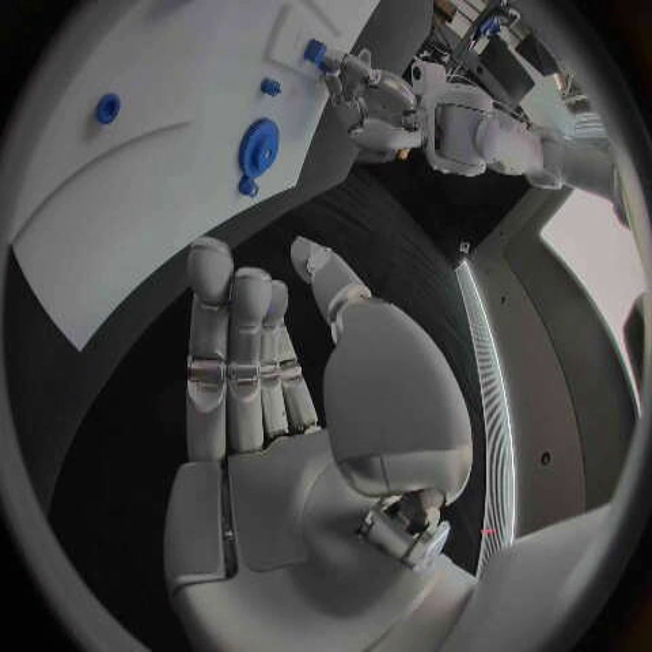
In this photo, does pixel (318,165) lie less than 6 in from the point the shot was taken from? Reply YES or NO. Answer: NO
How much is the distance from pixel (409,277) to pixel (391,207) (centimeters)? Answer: Approximately 106.1 cm.
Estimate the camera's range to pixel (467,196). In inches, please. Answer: About 69.1 in from the camera.
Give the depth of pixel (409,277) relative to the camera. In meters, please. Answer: Estimated at 1.419 m.
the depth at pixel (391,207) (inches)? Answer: Pixel (391,207) sits about 79.3 in away.
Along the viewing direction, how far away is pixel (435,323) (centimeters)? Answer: The depth is 131.6 cm.
